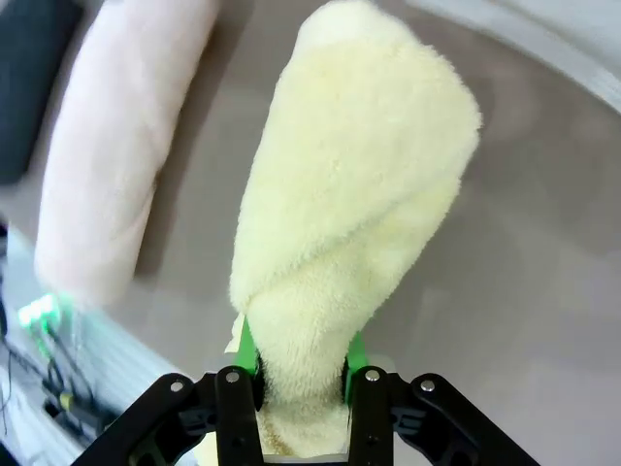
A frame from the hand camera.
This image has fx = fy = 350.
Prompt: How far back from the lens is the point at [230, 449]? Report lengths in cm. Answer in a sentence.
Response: In camera coordinates, the point at [230, 449] has a depth of 7.3 cm.

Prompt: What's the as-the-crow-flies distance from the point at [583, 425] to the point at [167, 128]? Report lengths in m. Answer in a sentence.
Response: Taking depth into account, the point at [583, 425] and the point at [167, 128] are 0.361 m apart.

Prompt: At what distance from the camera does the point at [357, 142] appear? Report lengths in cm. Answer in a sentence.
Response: The point at [357, 142] appears at a camera distance of 9.4 cm.

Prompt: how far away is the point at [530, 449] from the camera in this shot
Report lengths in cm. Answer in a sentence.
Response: The range from the camera to the point at [530, 449] is 20.5 cm.

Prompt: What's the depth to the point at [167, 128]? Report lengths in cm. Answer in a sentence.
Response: The point at [167, 128] sits 18.6 cm from the camera.

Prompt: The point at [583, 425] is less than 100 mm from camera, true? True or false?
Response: false

